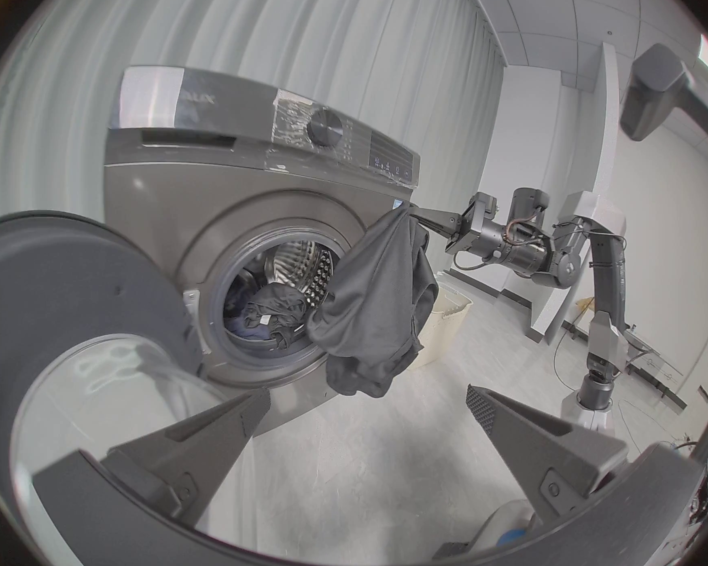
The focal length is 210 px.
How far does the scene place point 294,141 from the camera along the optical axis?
265mm

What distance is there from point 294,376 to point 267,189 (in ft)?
1.499

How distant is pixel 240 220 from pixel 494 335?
1.771 meters

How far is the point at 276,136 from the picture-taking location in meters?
0.245

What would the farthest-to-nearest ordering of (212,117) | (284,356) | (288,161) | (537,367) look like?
(537,367) > (284,356) > (288,161) > (212,117)

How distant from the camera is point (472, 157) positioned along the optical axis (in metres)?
1.742

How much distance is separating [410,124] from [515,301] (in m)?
2.413

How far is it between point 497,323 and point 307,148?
1.977 meters

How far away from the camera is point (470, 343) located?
4.170 feet

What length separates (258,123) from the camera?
0.735ft

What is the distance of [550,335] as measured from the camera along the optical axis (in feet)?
4.716

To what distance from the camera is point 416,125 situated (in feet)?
3.630

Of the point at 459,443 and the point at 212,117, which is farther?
the point at 459,443

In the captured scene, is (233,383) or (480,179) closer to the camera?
(233,383)

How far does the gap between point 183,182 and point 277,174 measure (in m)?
0.132

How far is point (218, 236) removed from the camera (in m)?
0.277

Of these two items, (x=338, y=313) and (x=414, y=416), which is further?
(x=414, y=416)

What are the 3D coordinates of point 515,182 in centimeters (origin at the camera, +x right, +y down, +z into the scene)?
(179.4, -113.1, 182.4)

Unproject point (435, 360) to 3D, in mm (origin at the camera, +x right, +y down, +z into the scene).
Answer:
(445, 425, 1059)

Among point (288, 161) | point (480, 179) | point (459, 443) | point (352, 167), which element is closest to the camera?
point (288, 161)

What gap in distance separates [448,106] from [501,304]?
6.769 ft

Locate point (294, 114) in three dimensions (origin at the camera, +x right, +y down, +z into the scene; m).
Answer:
(-0.090, -0.246, 0.251)

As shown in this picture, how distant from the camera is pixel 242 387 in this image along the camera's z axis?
41.8 centimetres
